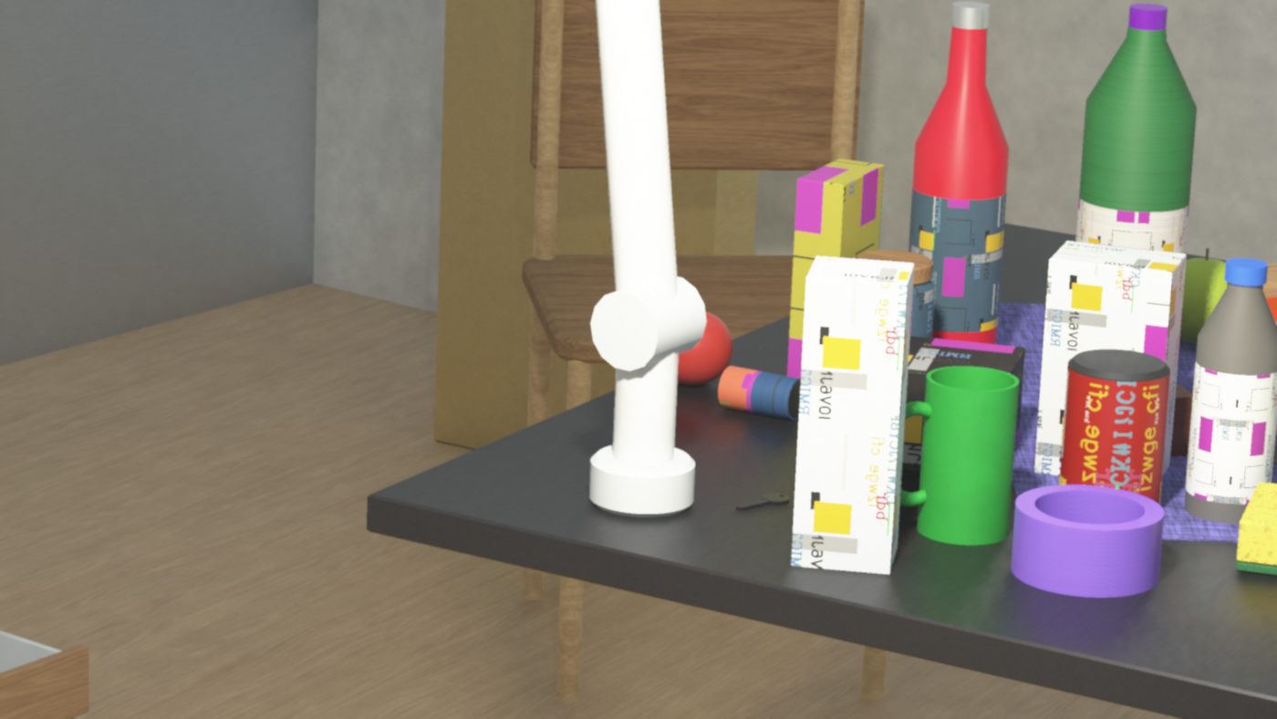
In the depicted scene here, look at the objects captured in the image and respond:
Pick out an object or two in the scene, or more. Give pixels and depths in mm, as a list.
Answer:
- battery [760, 392]: 3038 mm
- can [1115, 421]: 2803 mm

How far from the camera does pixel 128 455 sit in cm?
567.2

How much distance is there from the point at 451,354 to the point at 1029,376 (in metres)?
2.625

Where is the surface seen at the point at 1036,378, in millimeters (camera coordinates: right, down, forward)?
(324, 15, 3185)

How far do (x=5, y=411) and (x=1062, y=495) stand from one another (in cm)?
337.0

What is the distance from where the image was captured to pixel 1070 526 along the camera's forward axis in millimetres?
2656

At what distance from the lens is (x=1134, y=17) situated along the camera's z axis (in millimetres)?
3083

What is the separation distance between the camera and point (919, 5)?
5.813m

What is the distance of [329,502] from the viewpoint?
5.498m

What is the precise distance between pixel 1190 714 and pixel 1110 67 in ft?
2.426

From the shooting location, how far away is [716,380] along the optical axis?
10.323 feet

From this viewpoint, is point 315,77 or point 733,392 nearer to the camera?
point 733,392

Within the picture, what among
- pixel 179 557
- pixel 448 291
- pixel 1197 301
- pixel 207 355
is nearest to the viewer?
pixel 1197 301

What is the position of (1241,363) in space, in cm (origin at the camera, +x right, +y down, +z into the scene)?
(43.1, 0.3, 279.8)

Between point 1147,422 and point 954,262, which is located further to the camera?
point 954,262

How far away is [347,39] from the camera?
21.362ft

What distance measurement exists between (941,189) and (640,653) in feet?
6.243

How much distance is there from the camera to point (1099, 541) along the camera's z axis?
8.700 feet
